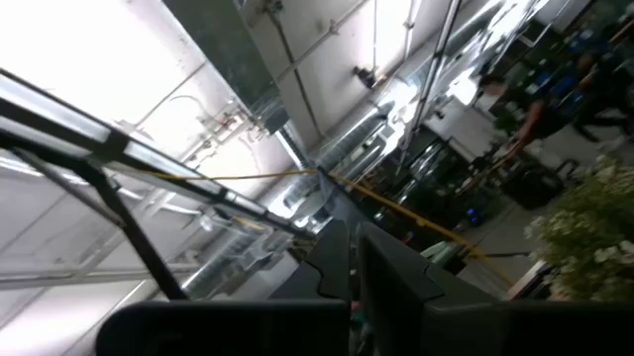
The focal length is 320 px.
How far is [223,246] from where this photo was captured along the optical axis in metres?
3.78

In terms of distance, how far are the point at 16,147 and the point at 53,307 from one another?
2.68 metres

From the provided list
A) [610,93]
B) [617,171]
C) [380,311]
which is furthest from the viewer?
[610,93]

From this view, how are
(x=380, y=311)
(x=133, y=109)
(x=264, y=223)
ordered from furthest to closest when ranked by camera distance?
(x=264, y=223), (x=133, y=109), (x=380, y=311)

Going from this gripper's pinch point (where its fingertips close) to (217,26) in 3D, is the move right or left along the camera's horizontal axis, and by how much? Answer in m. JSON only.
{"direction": "left", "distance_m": 0.586}

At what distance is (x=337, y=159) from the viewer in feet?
16.21

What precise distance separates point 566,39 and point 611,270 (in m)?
5.45

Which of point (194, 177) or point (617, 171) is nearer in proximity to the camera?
point (617, 171)

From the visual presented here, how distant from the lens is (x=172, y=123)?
2.46 m

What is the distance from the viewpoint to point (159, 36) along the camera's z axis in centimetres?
194.9

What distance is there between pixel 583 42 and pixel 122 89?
530.5 centimetres

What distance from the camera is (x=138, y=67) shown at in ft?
6.51

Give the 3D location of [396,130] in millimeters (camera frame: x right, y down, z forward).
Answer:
(1296, -828, 5185)

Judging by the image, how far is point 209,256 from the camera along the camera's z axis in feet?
12.21

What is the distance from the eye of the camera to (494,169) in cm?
472.4

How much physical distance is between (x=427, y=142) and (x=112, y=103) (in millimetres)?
4429

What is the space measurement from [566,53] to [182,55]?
4805 millimetres

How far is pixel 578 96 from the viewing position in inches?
157.67

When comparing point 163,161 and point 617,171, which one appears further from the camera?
point 163,161

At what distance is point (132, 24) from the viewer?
1.79 meters

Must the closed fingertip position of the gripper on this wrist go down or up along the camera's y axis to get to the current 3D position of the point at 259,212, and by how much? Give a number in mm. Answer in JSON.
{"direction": "down", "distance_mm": 257}

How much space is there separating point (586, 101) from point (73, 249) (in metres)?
5.68

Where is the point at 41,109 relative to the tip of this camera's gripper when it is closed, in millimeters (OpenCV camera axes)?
(-1003, -279, 1039)

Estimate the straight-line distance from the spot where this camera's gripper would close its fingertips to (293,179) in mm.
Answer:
4313

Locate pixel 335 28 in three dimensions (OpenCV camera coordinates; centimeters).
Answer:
(18.5, -149.1, 311.4)

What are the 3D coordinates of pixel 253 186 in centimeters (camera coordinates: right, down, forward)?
(-74.6, 6.0, 380.1)

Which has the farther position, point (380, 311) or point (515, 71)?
point (515, 71)
